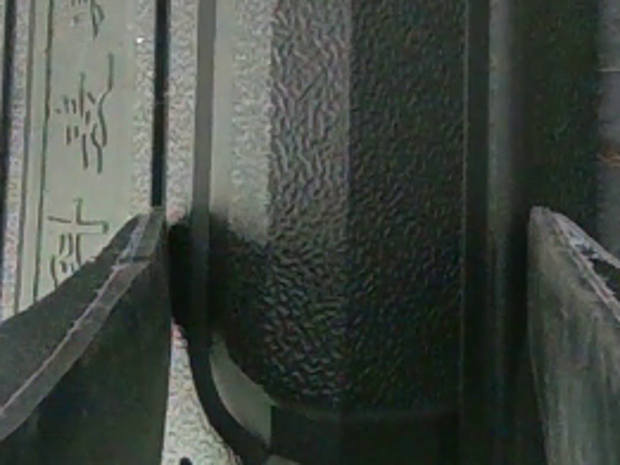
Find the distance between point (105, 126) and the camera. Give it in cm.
18.7 cm, roughly.
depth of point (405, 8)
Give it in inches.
Looks like 5.3 in.
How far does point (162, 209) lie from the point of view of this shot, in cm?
Roughly 15.9 cm.
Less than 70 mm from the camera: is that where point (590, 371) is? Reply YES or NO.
NO
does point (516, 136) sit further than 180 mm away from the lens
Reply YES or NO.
NO
